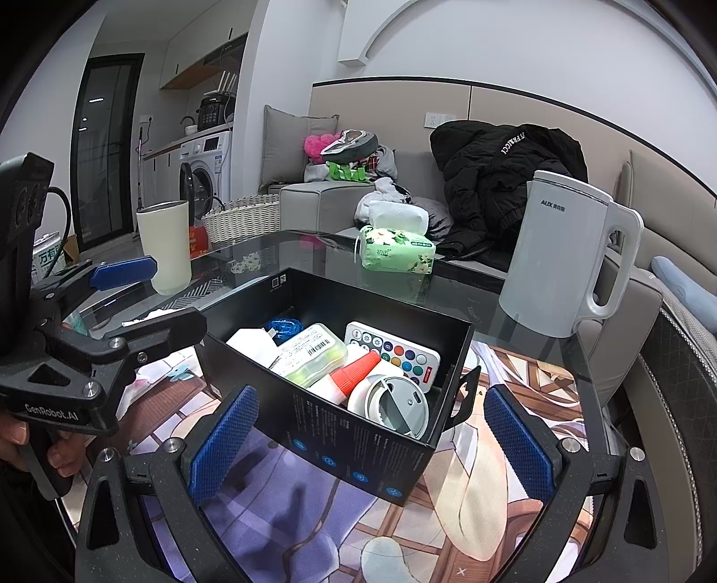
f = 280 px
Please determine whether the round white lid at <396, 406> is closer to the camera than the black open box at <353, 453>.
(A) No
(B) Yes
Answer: A
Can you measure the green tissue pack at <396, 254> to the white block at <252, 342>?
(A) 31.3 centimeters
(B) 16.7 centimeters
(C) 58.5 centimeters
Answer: A
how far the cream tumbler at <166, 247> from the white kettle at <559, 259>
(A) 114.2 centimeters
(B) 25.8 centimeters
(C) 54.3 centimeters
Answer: C
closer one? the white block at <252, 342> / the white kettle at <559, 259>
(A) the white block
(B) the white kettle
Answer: A
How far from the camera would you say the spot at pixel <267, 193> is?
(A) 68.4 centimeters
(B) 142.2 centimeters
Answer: B
